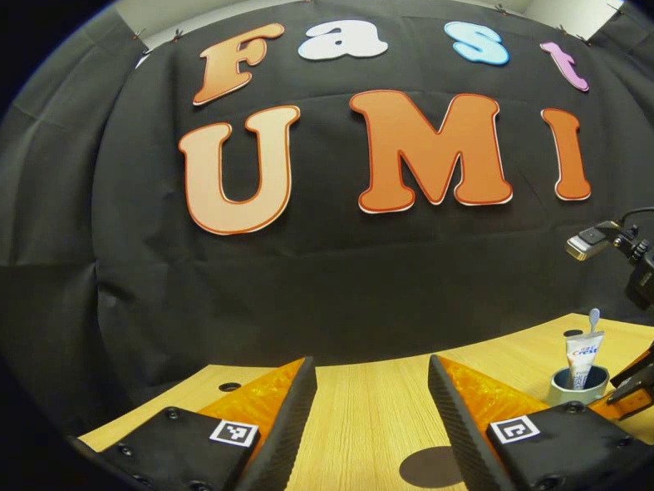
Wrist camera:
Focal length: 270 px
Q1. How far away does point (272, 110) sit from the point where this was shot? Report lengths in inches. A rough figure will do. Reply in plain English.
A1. The distance from the camera to point (272, 110) is 21 inches.

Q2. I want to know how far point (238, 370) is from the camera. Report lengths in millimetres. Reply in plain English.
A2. Measured from the camera, point (238, 370) is 608 millimetres away.

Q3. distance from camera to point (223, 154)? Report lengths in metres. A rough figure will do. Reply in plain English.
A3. Relative to the camera, point (223, 154) sits at a depth of 0.55 metres.

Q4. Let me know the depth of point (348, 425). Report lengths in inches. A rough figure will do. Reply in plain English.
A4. The camera sees point (348, 425) at a depth of 14 inches.

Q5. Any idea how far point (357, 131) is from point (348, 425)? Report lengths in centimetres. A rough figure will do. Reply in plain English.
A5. The segment joining point (357, 131) and point (348, 425) has a length of 66 centimetres.

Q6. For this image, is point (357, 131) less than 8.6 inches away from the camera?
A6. Nope

